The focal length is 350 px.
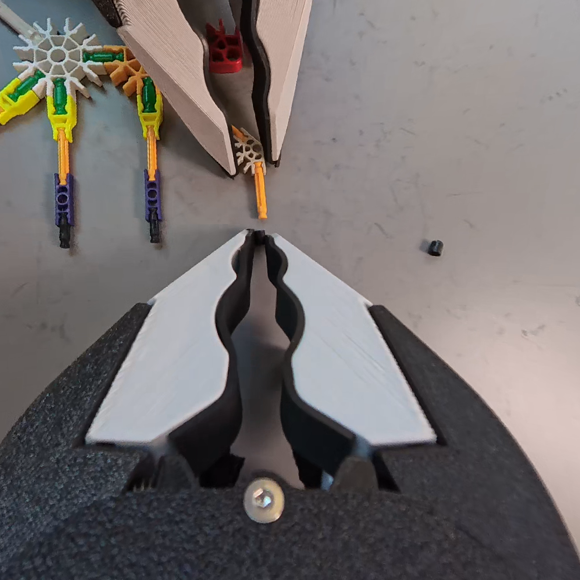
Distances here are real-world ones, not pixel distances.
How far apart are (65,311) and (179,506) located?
0.12 m

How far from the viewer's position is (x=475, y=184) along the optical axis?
0.17 metres

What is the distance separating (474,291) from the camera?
16.8 centimetres

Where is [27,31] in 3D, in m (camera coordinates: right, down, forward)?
(-0.117, -0.115, 0.142)

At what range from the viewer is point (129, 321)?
88 mm

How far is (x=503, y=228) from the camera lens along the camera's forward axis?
0.571 ft

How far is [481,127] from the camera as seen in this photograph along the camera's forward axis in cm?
17.8

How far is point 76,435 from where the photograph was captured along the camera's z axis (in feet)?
0.21

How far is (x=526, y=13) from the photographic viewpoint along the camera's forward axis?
190mm

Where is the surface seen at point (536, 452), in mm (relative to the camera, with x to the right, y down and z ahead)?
(104, 69, 164)

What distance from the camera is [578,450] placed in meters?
0.17

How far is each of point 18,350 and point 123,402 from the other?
3.88 inches

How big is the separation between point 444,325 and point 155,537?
146 mm

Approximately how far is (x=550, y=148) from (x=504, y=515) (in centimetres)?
18.9

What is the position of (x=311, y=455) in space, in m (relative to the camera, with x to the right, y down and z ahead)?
(0.004, 0.034, 0.076)

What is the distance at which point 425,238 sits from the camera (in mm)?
167
